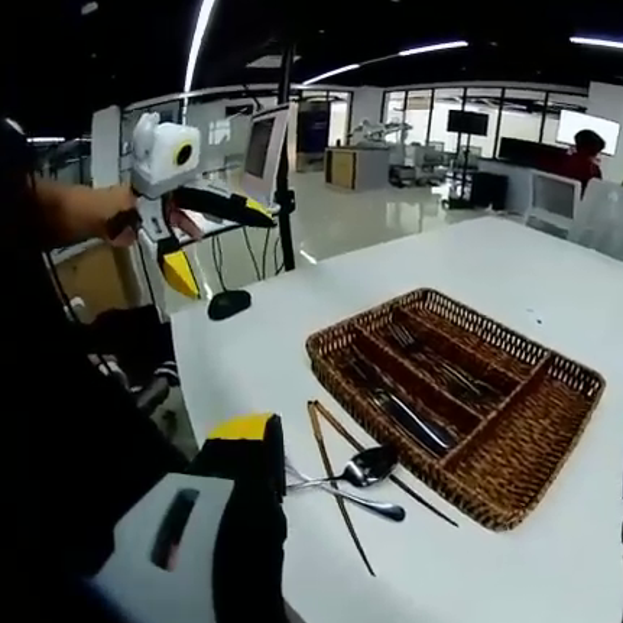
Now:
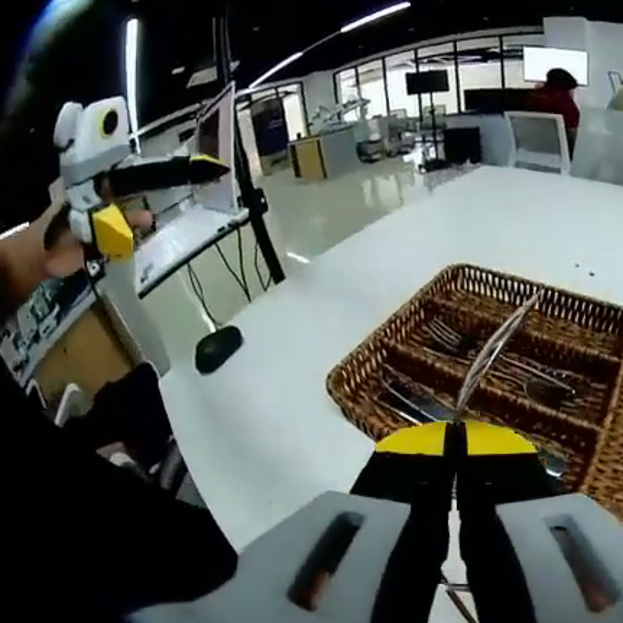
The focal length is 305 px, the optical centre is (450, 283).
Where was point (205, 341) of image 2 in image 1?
[221, 296]
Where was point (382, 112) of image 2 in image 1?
[421, 140]
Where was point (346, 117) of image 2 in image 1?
[386, 138]
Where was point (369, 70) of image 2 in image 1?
[418, 96]
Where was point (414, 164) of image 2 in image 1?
[440, 197]
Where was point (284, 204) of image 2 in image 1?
[310, 205]
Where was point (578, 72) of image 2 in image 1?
[609, 141]
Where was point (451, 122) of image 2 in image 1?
[483, 165]
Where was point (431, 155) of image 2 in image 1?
[457, 193]
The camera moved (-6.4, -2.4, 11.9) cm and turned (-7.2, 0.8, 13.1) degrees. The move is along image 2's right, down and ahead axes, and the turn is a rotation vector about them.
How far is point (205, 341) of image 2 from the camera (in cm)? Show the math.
Same point in image 1: (221, 296)
Lens distortion: too large to triangulate
Depth by eye ≈ 35.8 cm
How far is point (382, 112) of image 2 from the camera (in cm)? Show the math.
Same point in image 1: (421, 140)
Lens distortion: too large to triangulate
Depth by eye ≈ 572.5 cm
